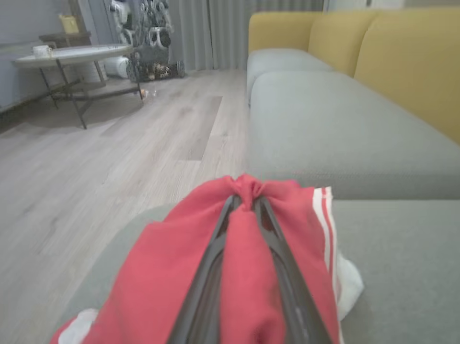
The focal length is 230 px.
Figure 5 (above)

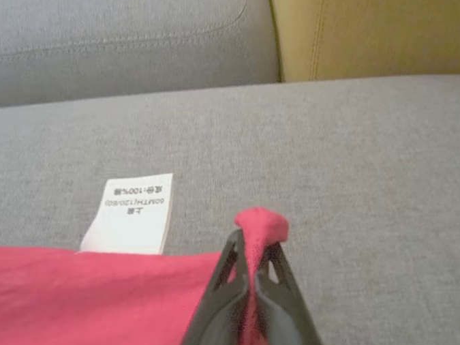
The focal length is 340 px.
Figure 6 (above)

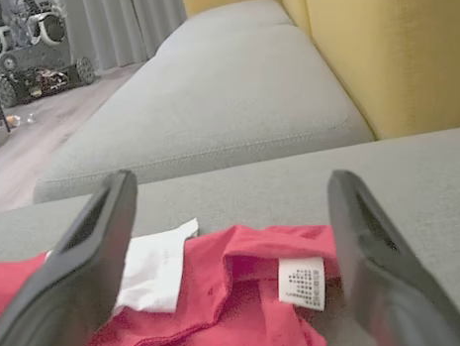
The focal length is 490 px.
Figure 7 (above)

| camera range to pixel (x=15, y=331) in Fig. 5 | 0.58 m. |
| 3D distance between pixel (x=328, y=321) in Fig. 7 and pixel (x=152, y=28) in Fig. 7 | 3.77 m. |
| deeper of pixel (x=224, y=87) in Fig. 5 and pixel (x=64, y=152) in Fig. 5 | Pixel (x=224, y=87) in Fig. 5. |
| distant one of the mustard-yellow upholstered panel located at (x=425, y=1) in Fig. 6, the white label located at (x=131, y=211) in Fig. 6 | The mustard-yellow upholstered panel. |
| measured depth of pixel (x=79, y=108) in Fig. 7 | 2.77 m. |
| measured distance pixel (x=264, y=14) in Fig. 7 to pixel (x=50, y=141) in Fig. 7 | 1.14 m. |
